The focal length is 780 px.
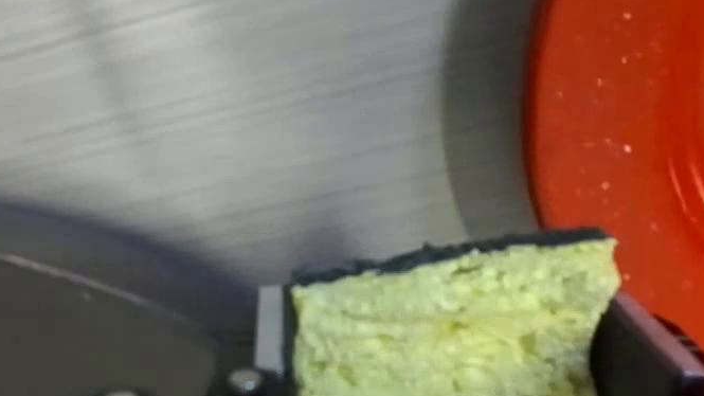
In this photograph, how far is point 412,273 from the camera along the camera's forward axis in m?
0.149

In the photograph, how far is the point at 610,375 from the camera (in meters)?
0.160

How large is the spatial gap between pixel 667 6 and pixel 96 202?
6.40 inches

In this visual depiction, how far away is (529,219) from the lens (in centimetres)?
23.8

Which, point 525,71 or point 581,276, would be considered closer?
point 581,276

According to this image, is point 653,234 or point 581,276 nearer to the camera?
point 581,276

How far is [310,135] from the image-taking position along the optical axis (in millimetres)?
219

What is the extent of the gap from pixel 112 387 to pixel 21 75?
12.6 centimetres

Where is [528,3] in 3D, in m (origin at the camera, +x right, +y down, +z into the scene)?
(0.043, -0.048, 0.198)

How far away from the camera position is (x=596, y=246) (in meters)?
0.151

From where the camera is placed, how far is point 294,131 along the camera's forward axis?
21.8cm

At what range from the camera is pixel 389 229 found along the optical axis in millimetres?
239

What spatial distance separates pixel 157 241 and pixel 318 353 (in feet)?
0.358

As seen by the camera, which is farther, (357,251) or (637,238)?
(357,251)

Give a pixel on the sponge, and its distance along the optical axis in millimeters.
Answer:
(455, 339), 153 millimeters

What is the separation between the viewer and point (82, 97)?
0.691 feet

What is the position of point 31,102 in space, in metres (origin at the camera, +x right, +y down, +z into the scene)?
(-0.089, -0.027, 0.211)

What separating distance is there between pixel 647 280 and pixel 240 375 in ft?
0.476
